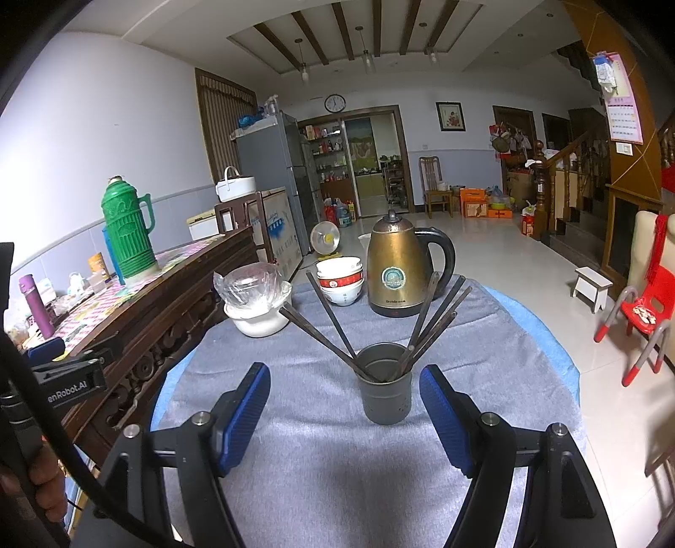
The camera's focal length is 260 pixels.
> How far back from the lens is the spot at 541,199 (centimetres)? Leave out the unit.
225
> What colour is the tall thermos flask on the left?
green
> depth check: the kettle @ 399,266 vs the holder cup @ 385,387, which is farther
kettle
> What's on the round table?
electric kettle, bowls, plastic bag, cup of sticks, grey cloth
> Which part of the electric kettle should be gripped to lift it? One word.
handle
